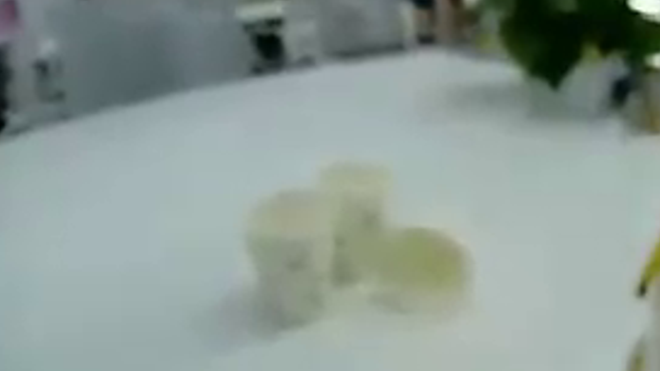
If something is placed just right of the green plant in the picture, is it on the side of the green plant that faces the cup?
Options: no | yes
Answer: no
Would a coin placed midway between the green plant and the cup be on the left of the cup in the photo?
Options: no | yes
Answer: no
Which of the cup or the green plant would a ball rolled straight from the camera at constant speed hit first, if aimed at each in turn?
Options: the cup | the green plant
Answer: the cup
